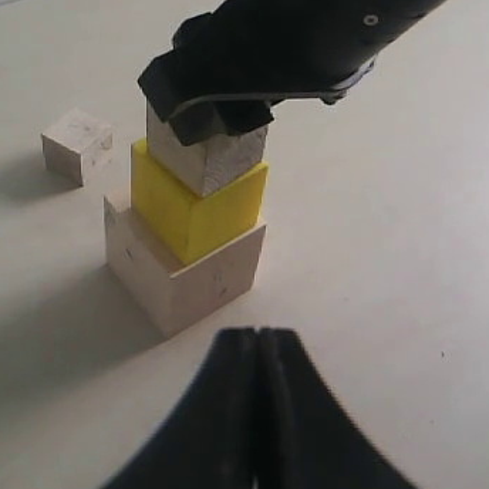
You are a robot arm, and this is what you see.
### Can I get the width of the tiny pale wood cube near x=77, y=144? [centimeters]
5.0 cm

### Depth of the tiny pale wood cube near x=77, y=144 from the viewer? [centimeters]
54.9 cm

